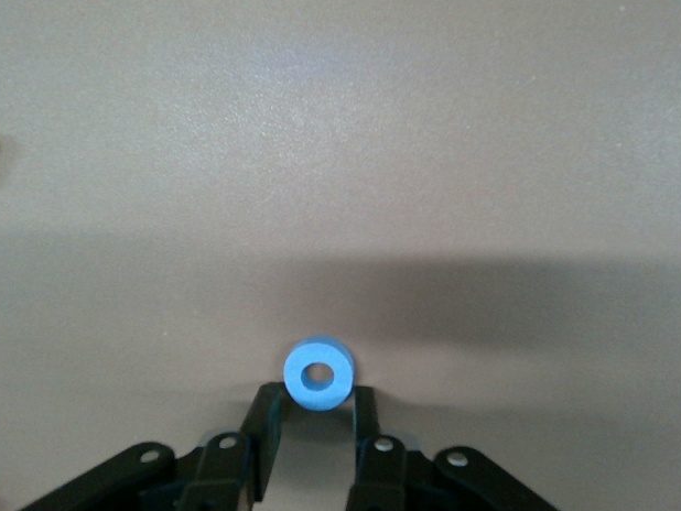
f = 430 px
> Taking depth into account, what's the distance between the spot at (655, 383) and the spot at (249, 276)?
149 millimetres.
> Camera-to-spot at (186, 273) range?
157 millimetres.
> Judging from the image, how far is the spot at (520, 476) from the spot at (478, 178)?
110 millimetres.
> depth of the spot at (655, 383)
147 millimetres.
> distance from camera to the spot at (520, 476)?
155 millimetres.
